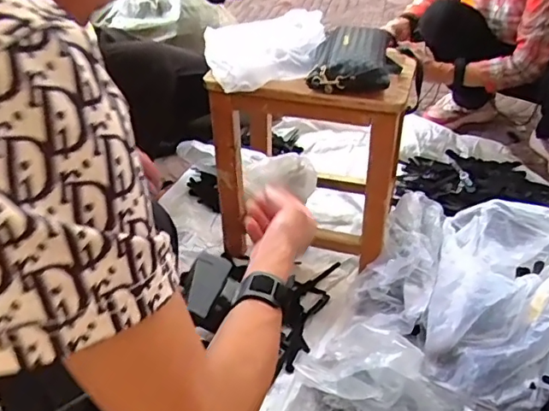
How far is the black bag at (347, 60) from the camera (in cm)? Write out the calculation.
Opposite edges: (310, 71), (400, 71)
Real size ≈ 14.7 cm
Size in the image = 400 - 310 = 90 px
Focal length ≈ 530 px
Distance from the camera = focal length × real size / size in the image = 530 × 14.7 / 90 = 86.6 cm
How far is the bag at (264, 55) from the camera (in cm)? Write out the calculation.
Opposite edges: (206, 62), (325, 36)
Real size ≈ 20.1 cm
Size in the image = √((325 - 206)² + (62 - 36)²) = 122 px
Distance from the camera = focal length × real size / size in the image = 530 × 20.1 / 122 = 87.3 cm
